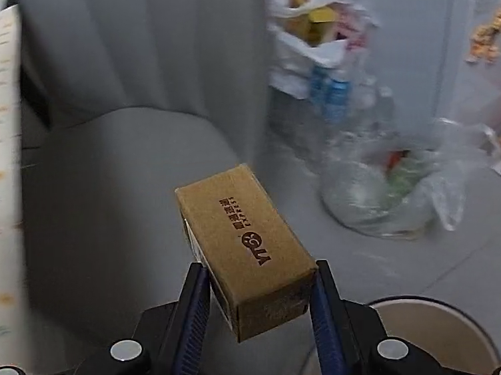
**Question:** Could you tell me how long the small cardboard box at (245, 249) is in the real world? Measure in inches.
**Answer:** I'd guess 2.1 inches.

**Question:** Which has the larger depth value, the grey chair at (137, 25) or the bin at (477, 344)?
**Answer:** The grey chair.

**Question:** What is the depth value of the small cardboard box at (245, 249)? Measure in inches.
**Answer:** The small cardboard box at (245, 249) sits about 4.6 inches away.

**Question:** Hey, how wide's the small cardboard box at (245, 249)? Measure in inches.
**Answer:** I'd estimate 1.0 inches.

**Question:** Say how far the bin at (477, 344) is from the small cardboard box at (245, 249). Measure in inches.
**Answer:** Roughly 17.4 inches in a straight line.

